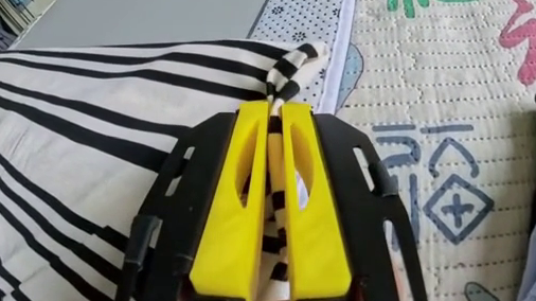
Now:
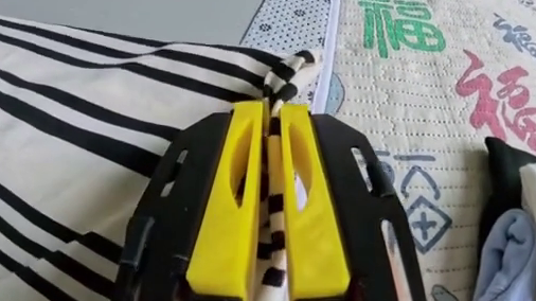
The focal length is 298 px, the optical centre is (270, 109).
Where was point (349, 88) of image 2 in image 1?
[369, 58]
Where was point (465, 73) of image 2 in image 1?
[510, 21]
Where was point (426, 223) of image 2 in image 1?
[460, 206]
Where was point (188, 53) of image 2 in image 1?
[194, 54]
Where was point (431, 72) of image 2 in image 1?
[469, 25]
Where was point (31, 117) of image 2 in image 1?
[67, 130]
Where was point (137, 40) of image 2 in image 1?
[150, 46]
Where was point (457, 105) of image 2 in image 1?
[501, 59]
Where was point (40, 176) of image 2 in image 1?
[74, 181]
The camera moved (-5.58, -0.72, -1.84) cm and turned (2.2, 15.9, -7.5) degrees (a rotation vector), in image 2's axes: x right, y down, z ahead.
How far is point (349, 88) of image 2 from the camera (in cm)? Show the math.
Match in image 1: (369, 58)
Lens distortion: small
Corrected for the turn = (369, 58) rotated by (-2.2, -15.9, 7.5) degrees = (287, 79)
Parallax in x = 287 - 349 = -62 px
Pixels from centre = 287 - 270 = 17 px
Depth = (focal length * move right - pixels from centre * move ahead) / parallax = (298 * (-5.58) - 17 * (-1.84)) / (-62) = (-1662.84 - (-31.28)) / (-62) = -1631.56 / (-62) = 26.3 cm
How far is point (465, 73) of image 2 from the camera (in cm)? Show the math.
Match in image 1: (510, 21)
Lens distortion: too large to triangulate
Depth by eye: about 29.1 cm
